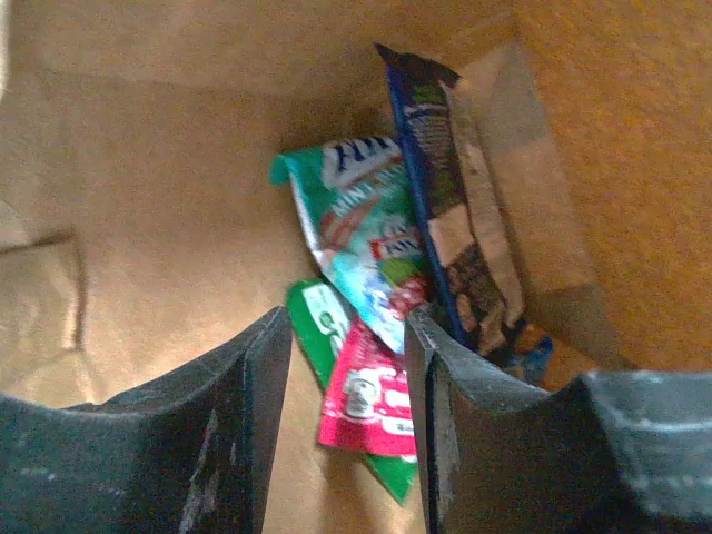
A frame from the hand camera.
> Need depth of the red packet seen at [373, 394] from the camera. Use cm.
24.3
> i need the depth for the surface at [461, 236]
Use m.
0.256
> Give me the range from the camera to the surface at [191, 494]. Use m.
0.068
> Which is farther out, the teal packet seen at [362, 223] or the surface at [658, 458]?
teal packet seen at [362, 223]
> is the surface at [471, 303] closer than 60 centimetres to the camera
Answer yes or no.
Yes
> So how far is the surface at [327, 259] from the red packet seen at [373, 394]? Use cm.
8.0
